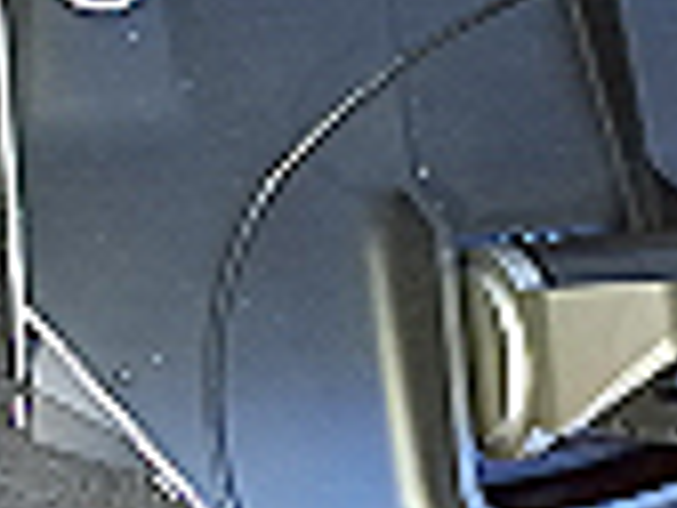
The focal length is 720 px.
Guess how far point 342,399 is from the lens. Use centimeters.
About 42.9 cm.

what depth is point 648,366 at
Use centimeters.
About 30.0 cm.

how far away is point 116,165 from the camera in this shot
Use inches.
About 16.8 in.

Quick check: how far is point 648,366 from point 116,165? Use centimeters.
About 30.2 cm.

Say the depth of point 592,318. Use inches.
About 13.0 in.

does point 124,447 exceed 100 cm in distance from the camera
No.

